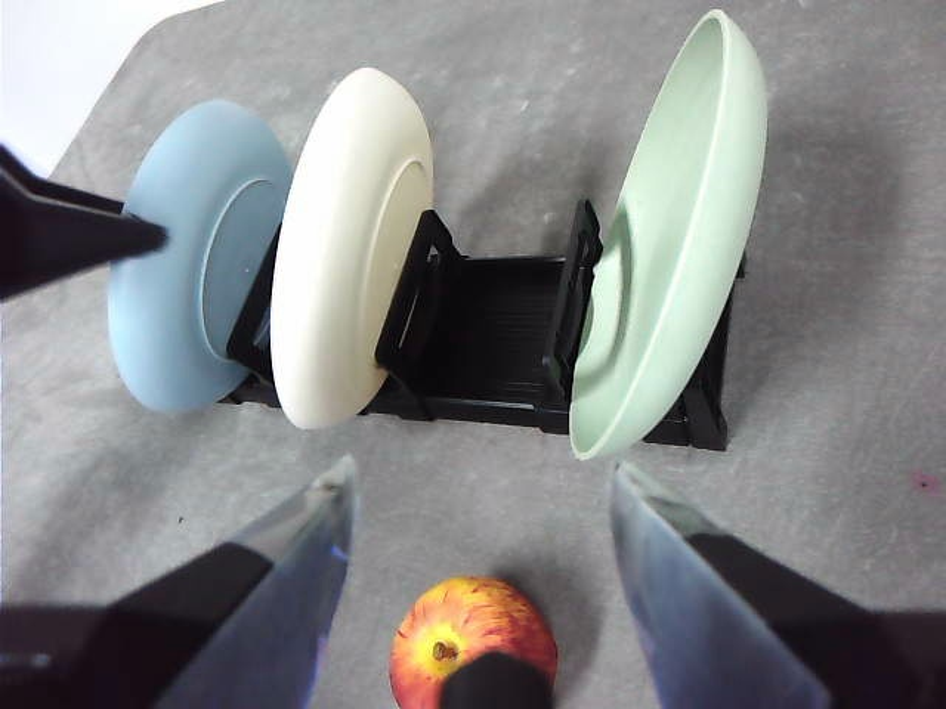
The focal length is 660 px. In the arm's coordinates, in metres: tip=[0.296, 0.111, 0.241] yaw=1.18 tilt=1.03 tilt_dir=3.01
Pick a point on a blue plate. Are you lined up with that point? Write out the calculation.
Blue plate: pixel (212, 180)
Spot straight below the gripper: (664, 671)
Offset right in the picture: about -0.187 m
Offset up in the picture: about 0.230 m
Picture right, in the arm's axes = (cos(yaw), sin(yaw)) = (cos(1.18), sin(1.18)) = (0.381, 0.925)
Picture up, in the arm's axes = (-sin(yaw), cos(yaw)) = (-0.925, 0.381)
Move = offset right * picture right + offset up * picture up = -0.187 * (0.381, 0.925) + 0.230 * (-0.925, 0.381) = (-0.284, -0.085) m
Goal = tip + move = (0.296, 0.111) + (-0.284, -0.085) = (0.012, 0.026) m
Distance to move = sqrt((-0.284)^2 + (-0.085)^2) = 0.296 m
Lined up (within 0.02 m)? 0.296 >= 0.02, so no
